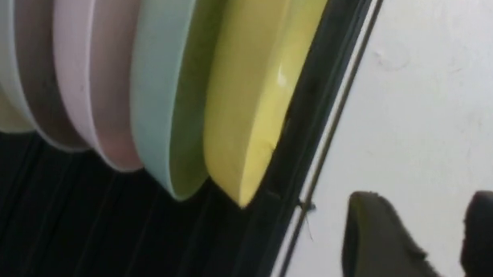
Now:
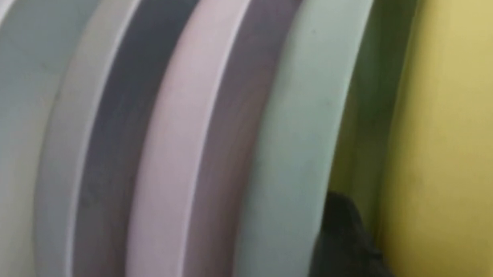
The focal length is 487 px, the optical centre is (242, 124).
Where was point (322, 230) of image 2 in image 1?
on the gripper
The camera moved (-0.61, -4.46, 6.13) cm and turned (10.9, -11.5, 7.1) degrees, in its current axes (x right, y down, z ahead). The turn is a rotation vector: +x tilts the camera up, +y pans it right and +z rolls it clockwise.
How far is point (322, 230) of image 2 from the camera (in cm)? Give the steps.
Match in image 1: it moves with the camera, so can't triangulate
Estimated depth ≈ 9.1 cm
